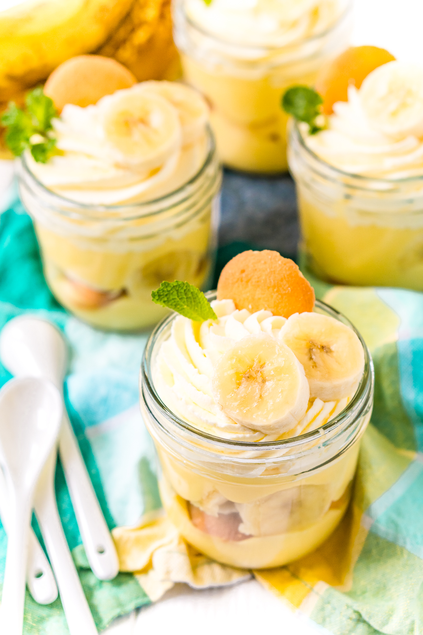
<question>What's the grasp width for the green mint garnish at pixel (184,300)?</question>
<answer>12 millimeters</answer>
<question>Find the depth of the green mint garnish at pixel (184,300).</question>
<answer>404 millimeters</answer>
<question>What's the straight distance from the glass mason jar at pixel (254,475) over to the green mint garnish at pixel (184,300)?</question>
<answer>74 millimeters</answer>
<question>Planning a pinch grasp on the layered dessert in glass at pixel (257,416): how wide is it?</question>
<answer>88 millimeters</answer>
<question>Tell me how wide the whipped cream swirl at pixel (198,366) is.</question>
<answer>70 millimeters</answer>
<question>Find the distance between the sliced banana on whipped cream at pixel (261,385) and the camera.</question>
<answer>374 millimeters</answer>
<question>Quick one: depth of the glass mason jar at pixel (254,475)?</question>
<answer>383 millimeters</answer>
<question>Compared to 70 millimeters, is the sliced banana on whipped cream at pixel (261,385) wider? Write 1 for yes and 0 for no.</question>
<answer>0</answer>
